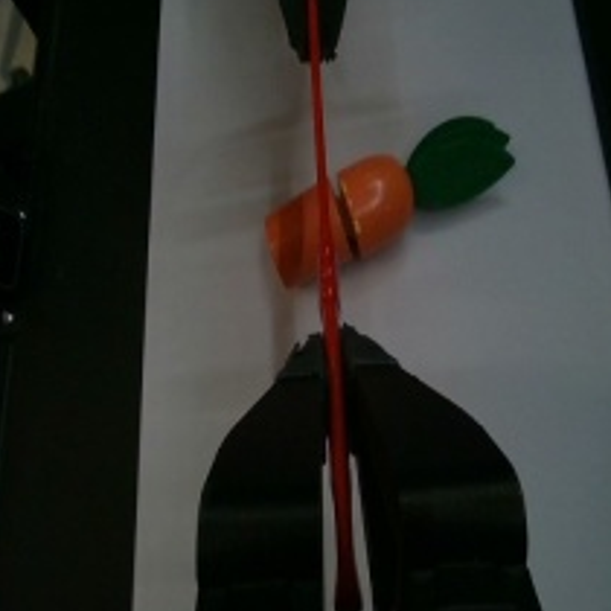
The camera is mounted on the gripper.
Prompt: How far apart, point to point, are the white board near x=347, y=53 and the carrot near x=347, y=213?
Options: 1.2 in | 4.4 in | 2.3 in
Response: 4.4 in

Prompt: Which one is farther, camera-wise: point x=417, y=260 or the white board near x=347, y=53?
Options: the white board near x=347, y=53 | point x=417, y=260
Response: the white board near x=347, y=53

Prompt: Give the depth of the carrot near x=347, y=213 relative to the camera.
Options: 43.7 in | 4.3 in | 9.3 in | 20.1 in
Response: 9.3 in

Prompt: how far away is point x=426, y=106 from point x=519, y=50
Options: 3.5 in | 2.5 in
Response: 2.5 in

